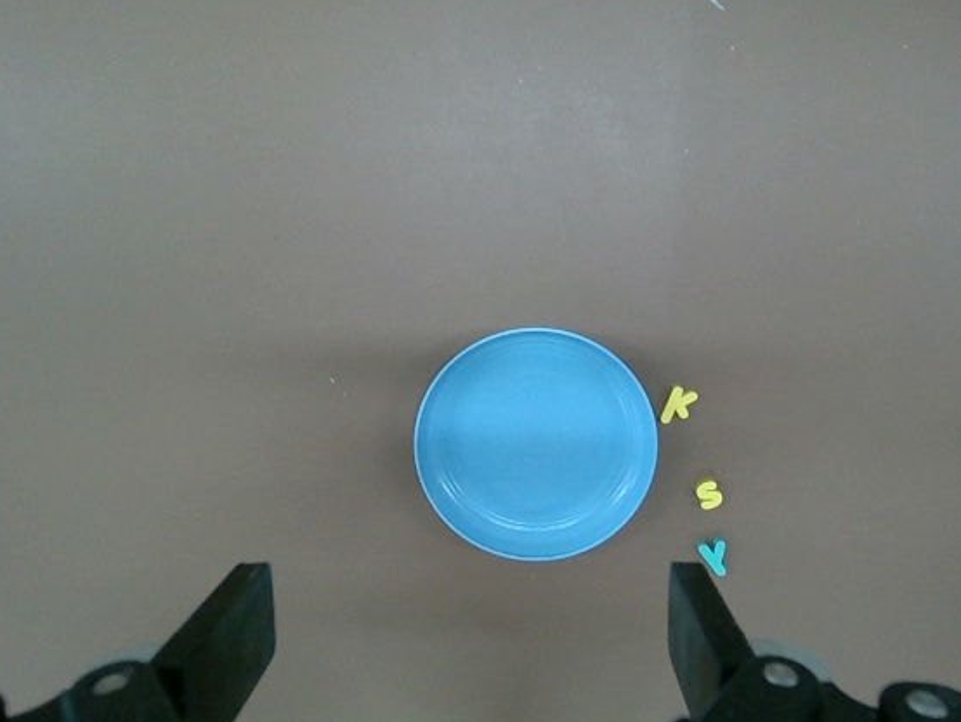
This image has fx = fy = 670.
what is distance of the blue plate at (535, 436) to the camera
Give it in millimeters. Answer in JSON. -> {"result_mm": 569}
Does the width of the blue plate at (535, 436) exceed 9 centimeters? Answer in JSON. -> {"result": true}
